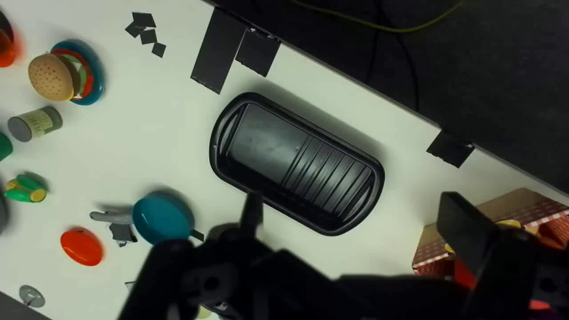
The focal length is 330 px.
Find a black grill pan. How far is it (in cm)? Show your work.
Location: (295, 162)
Edges: (215, 122), (372, 209)
Size in the image = √((372 − 215)² + (209 − 122)²) = 179 px
True size ≈ 25.8 cm
Depth = focal length × true size / size in the image = 330 × 25.8 / 179 = 47.6 cm
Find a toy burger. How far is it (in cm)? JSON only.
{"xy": [58, 75], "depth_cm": 46.0}
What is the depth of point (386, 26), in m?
1.093
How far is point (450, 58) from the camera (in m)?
1.089
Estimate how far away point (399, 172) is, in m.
0.466
